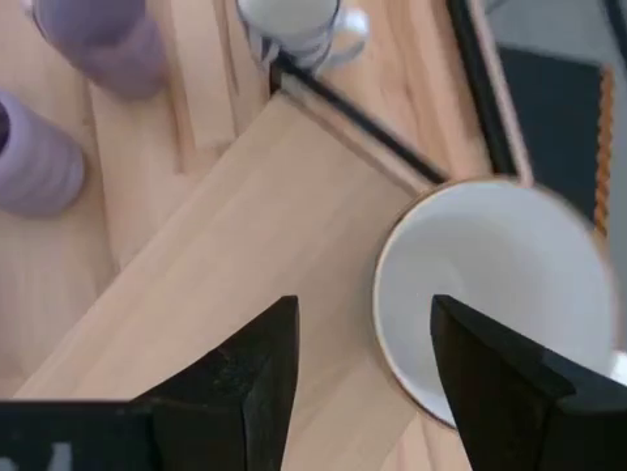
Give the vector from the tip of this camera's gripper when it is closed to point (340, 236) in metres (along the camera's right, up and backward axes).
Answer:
(0.003, 0.019, -0.169)

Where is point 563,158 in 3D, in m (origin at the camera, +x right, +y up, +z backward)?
(0.784, 0.239, -1.293)

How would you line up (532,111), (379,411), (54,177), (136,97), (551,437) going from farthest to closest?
(532,111), (136,97), (54,177), (379,411), (551,437)

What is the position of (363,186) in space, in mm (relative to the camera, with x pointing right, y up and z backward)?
(34, 33, -282)

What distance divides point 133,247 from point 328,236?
228 millimetres

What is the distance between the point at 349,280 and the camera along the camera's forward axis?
274mm

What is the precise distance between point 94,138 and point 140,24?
5.45 inches

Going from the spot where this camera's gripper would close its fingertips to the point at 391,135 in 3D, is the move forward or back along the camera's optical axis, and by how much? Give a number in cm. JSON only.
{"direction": "forward", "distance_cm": 14.5}

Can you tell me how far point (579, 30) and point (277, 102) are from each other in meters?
1.563

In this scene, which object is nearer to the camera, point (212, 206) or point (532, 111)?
point (212, 206)

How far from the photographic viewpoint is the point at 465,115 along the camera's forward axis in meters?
0.451

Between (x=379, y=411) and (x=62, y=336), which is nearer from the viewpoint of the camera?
(x=379, y=411)

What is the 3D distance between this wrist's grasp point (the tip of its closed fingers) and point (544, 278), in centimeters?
8.6

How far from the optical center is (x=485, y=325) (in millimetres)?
86

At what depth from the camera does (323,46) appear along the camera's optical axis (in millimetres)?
357

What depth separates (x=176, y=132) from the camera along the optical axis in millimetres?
433

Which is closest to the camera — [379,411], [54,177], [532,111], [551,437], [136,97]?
[551,437]

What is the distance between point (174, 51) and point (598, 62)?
1.493m

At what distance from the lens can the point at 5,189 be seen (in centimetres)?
33.7

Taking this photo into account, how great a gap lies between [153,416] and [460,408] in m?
0.072

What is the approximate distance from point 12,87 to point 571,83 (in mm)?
1494

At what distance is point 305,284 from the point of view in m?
0.272

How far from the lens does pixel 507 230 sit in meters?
0.158

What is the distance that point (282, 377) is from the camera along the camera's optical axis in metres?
0.083

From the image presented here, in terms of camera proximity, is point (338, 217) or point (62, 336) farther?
point (62, 336)

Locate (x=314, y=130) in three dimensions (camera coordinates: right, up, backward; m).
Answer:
(0.001, 0.071, -0.287)

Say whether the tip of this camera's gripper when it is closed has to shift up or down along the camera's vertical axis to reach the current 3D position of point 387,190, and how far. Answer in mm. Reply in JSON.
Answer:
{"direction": "up", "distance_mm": 49}
